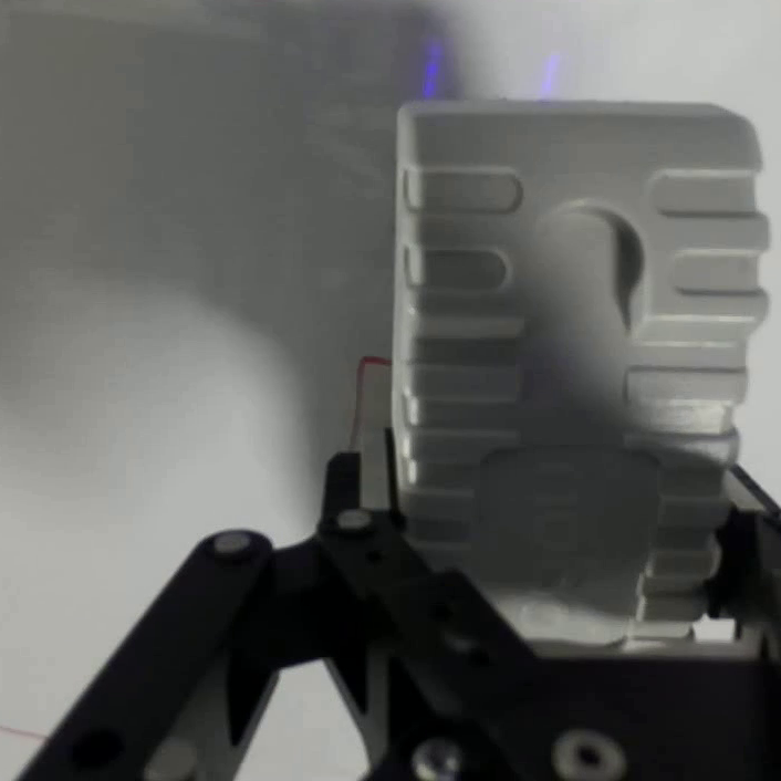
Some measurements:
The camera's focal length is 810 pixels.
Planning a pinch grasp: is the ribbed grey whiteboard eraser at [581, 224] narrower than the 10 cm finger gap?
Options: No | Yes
Yes
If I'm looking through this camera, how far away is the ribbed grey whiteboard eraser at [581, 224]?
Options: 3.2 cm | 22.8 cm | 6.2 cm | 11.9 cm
11.9 cm
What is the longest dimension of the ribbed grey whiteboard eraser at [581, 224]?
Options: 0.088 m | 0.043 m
0.088 m
